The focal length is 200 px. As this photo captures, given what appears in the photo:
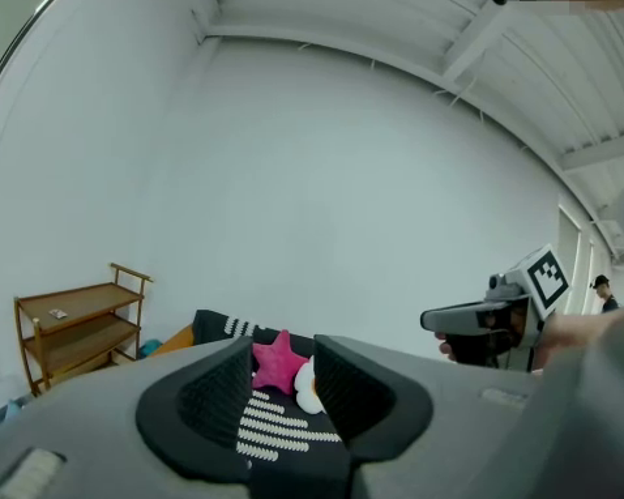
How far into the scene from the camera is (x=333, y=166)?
4.161ft

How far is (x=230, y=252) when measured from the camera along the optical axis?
1191mm

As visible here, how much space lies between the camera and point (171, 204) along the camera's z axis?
113.7 centimetres

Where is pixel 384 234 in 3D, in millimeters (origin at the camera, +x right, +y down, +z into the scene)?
(491, -99, 1302)

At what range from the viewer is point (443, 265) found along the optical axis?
135.1 cm

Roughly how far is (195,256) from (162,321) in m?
0.56

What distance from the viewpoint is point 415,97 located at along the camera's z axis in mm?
1349

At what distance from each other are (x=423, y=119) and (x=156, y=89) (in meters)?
2.06

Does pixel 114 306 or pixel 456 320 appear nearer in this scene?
pixel 456 320

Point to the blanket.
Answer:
(273, 425)

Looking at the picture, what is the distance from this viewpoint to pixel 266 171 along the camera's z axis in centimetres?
121.7

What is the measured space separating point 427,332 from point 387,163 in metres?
1.27

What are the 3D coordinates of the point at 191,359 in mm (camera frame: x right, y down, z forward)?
(-51, 49, 70)

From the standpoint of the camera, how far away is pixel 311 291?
1245 mm

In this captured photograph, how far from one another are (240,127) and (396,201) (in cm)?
121.5

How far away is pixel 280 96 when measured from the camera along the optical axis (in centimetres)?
122.4

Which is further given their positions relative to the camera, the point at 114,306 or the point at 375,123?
the point at 375,123
